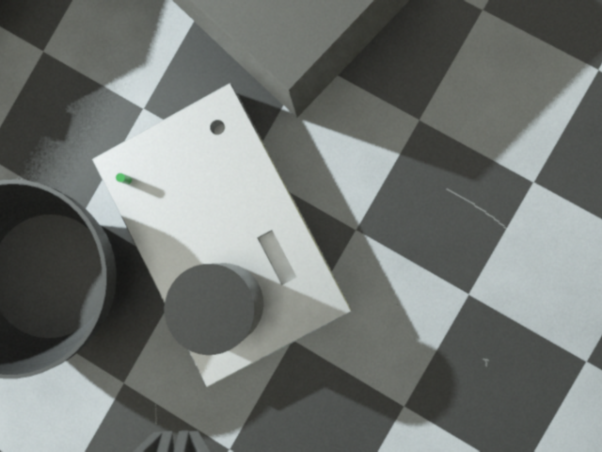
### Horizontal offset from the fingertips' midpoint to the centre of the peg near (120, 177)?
9.6 cm.

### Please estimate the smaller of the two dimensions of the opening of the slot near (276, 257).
0.8 cm.

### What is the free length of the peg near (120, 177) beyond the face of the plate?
1.0 cm.

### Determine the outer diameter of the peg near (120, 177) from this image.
0.4 cm.

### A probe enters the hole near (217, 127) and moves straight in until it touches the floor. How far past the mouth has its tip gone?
1.1 cm.

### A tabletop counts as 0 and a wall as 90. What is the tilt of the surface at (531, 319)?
0 degrees.

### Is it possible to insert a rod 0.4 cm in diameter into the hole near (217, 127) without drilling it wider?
Yes.

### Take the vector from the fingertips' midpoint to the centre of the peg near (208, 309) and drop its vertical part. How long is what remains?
2.7 cm.

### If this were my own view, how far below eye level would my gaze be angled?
85 degrees.

